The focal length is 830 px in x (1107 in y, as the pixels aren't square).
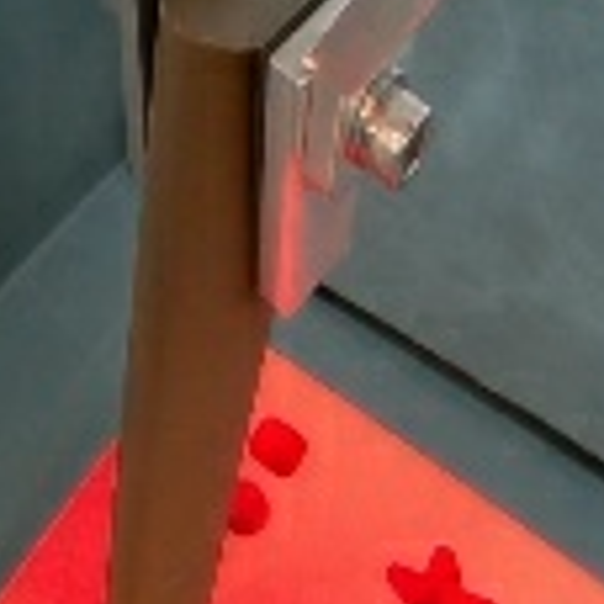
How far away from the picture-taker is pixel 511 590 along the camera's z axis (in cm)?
28.1

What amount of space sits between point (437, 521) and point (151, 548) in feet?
0.466

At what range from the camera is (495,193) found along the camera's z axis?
0.398 m

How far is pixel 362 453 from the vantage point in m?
0.301

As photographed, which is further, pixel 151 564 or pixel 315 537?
pixel 315 537

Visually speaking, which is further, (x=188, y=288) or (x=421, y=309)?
(x=421, y=309)

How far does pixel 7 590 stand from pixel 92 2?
0.788 feet

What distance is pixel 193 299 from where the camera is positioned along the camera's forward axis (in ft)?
0.454

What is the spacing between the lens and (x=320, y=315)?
0.410 m

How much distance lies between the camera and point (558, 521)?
0.369 m

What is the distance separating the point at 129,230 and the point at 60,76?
0.219 ft

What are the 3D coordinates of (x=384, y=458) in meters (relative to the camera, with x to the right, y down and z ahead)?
(0.029, 0.042, 0.302)

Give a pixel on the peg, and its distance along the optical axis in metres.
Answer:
(198, 331), 0.142 metres

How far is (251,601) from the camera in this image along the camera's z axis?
0.258 meters

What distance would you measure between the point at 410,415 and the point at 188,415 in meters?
0.244

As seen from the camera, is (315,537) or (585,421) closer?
(315,537)

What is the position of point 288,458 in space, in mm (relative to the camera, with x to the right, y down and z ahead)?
(-5, 44, 307)

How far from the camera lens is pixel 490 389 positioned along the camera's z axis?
39.5 centimetres
